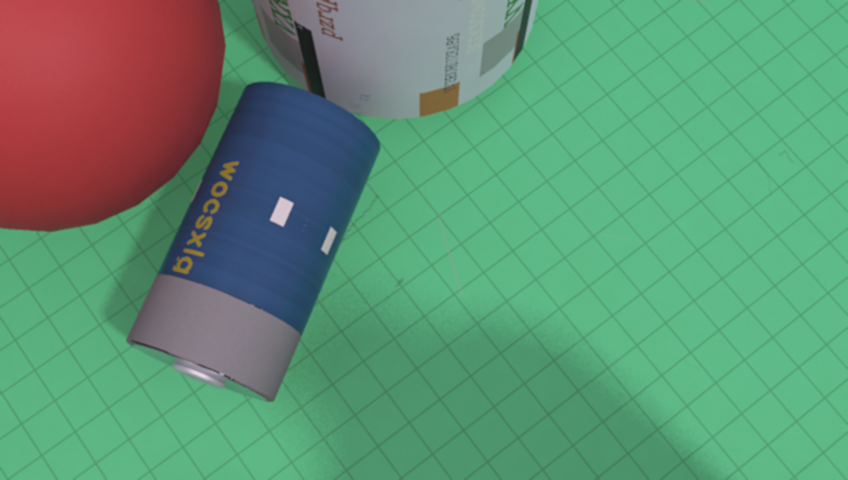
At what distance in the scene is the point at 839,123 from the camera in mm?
252

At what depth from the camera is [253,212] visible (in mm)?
211

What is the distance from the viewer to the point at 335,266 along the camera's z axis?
0.793 ft

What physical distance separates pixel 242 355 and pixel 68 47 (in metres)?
0.066

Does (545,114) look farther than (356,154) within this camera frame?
Yes

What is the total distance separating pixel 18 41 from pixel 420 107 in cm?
9.1

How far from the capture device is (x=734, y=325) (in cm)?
23.8

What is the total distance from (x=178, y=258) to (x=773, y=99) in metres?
0.146

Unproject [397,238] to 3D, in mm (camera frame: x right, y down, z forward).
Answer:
(-6, 0, 244)

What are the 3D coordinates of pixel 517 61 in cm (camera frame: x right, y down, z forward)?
(2.3, -4.4, 25.6)

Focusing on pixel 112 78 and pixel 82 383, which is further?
pixel 82 383

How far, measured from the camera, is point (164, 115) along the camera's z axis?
202 mm

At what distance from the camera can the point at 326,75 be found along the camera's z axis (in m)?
0.231

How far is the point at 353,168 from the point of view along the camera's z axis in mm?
222

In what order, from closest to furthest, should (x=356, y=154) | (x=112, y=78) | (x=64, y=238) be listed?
(x=112, y=78) < (x=356, y=154) < (x=64, y=238)

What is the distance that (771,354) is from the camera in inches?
9.29

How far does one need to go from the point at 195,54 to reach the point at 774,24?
14.3cm

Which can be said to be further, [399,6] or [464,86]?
[464,86]

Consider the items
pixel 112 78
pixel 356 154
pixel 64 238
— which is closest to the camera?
pixel 112 78

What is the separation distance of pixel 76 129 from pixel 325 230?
5.4 cm

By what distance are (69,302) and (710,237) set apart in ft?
0.487

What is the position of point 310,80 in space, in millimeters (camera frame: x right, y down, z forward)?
(-26, -36, 239)

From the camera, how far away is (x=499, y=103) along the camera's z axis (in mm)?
253
